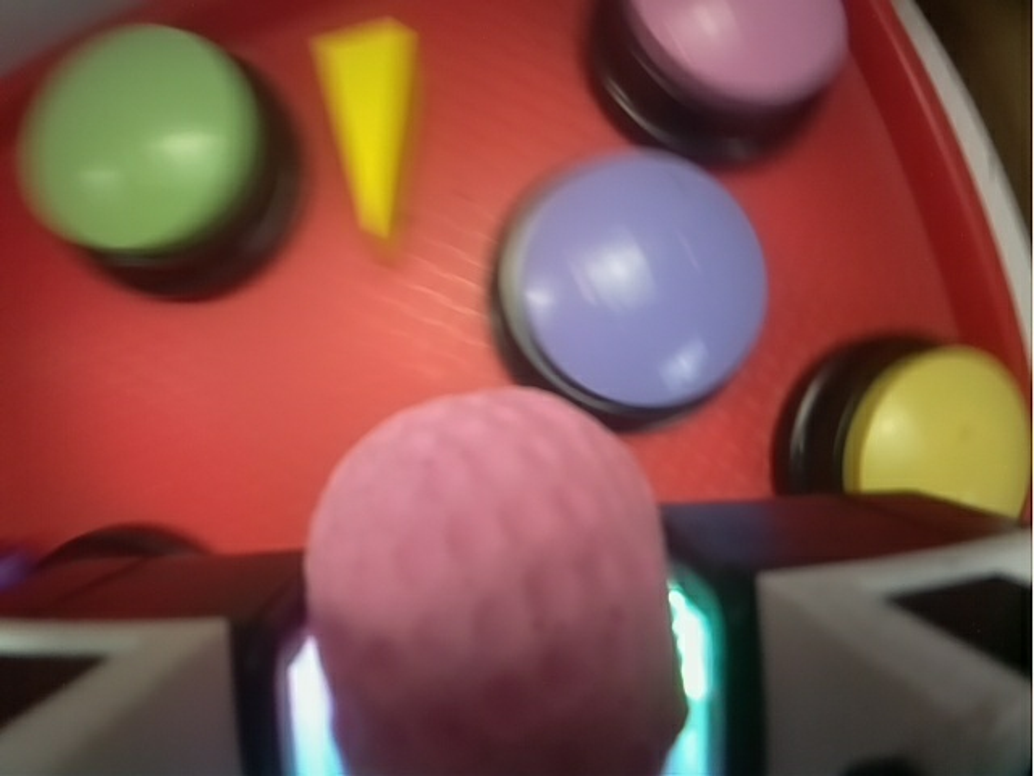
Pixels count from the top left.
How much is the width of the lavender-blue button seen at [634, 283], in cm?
7.3 centimeters
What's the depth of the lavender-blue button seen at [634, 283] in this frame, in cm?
14.5 centimeters
